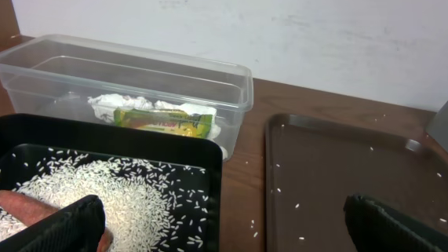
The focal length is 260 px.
**Question:** how far ahead of the gripper tips is the orange carrot along its axis
A rough figure will do.
**Answer:** Approx. 4in

**Question:** I need to point straight at the orange carrot. How much left/right, how much up/down? A rough figure will do.
**Answer:** Left by 7in, down by 4in

